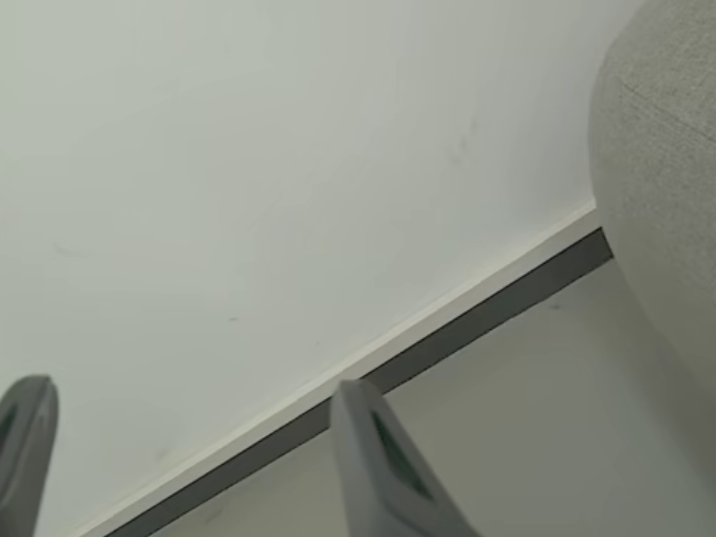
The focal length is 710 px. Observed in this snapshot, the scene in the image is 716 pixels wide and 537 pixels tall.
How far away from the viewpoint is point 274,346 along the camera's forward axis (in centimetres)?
76.0

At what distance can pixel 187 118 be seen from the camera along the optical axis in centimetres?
62.1

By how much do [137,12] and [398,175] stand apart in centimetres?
27.1

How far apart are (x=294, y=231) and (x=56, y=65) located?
0.263m

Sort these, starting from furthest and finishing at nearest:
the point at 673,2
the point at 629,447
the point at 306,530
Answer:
the point at 306,530
the point at 629,447
the point at 673,2

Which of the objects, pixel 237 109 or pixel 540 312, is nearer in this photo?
pixel 237 109

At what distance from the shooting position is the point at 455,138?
68.0 centimetres

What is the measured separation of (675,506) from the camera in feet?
1.835

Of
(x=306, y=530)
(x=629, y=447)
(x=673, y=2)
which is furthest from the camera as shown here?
(x=306, y=530)

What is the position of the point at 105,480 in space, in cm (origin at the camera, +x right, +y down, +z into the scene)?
(-31.2, 26.2, 82.0)

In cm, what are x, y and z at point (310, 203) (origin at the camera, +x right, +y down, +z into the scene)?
(-4.7, -6.2, 68.3)

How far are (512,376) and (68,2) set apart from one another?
1.749 feet

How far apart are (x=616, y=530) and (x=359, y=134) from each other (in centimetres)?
38.7

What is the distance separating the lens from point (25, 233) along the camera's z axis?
2.112 ft

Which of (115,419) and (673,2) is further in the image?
(115,419)

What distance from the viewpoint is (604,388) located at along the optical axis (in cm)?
66.9

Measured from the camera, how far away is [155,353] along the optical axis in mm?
739

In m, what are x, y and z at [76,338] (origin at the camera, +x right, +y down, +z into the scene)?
(-0.298, 0.071, 0.710)

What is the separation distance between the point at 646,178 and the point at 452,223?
1.152ft

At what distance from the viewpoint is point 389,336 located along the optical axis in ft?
2.540

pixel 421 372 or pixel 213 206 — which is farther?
pixel 421 372

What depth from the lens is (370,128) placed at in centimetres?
65.8

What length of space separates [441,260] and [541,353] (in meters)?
0.133
